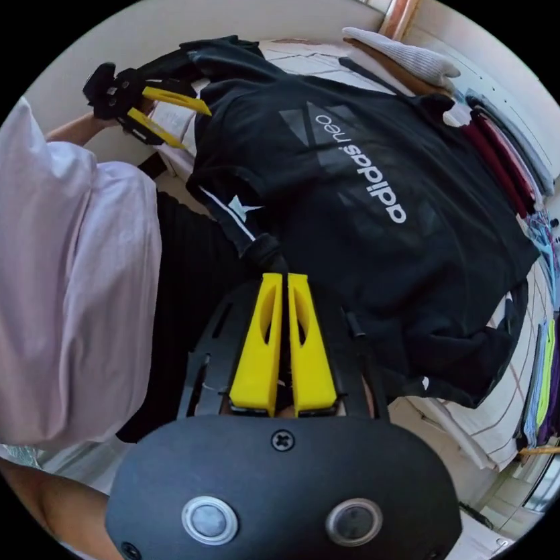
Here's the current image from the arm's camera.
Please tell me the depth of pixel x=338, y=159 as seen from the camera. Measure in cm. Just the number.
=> 22.6
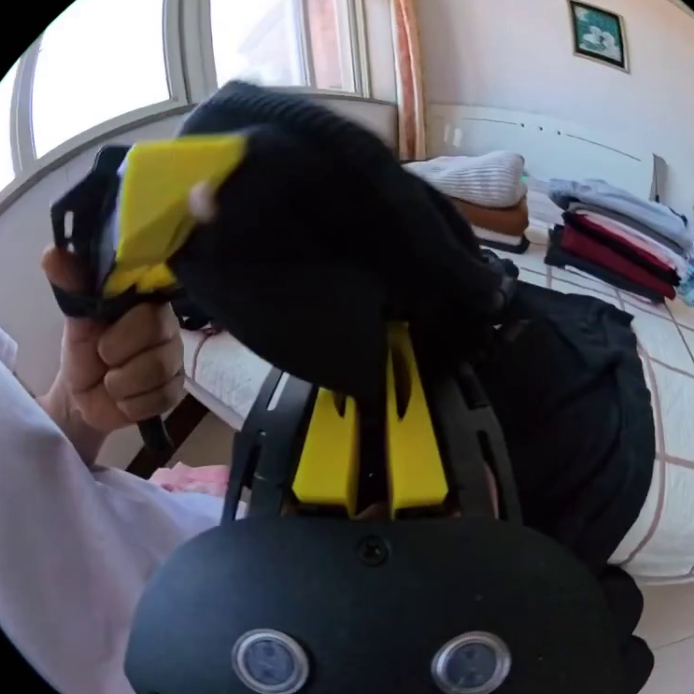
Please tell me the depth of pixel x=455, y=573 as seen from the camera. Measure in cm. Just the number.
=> 3.7
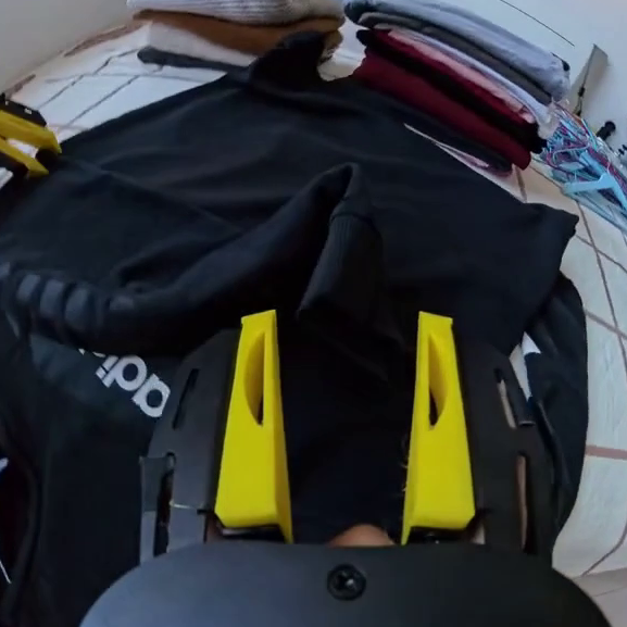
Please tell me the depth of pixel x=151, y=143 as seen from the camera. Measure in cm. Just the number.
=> 30.8
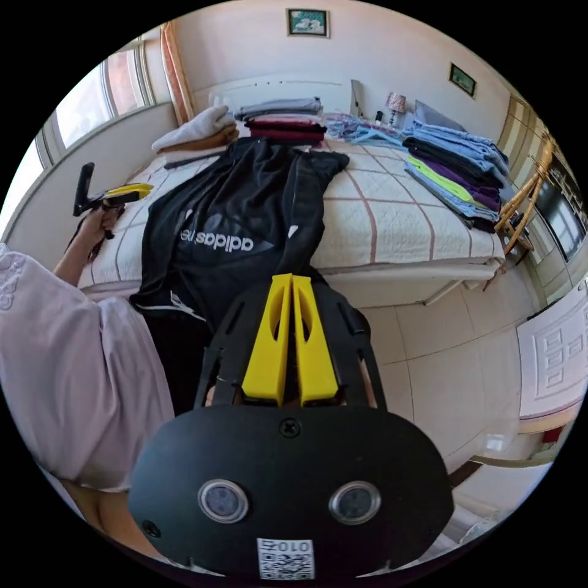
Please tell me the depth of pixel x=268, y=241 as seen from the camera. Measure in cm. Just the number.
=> 34.4
